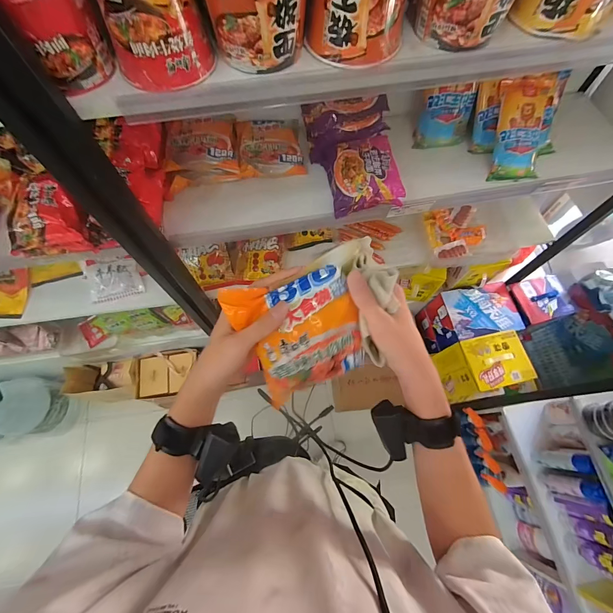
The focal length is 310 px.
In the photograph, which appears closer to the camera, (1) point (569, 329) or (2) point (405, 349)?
(2) point (405, 349)

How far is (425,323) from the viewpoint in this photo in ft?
4.596

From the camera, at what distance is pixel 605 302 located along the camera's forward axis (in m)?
1.180

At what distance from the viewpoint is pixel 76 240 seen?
605 mm

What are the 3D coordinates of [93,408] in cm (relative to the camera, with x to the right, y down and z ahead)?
(-110.3, 53.0, 161.4)

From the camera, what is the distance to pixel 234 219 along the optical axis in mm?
737

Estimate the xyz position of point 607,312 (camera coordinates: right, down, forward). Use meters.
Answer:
(1.080, 0.020, 1.116)

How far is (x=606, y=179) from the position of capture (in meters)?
0.822

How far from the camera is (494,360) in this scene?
102.9 cm

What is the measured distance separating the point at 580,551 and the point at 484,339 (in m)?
0.671

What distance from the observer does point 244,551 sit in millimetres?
301

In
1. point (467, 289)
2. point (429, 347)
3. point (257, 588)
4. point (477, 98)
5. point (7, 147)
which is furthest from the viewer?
point (429, 347)

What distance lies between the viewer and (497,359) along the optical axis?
1.028m

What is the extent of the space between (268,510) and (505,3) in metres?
0.712

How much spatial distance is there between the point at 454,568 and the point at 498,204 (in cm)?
99.7

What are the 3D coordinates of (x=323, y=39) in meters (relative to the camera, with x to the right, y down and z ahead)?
(0.023, -0.367, 0.428)

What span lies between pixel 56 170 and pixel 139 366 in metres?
1.027

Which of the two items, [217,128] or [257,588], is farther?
[217,128]

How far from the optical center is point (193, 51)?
0.403 metres

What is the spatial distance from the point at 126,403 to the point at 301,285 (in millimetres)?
1715

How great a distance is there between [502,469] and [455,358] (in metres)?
0.553

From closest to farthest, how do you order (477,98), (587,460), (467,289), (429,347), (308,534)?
(308,534) < (477,98) < (587,460) < (467,289) < (429,347)
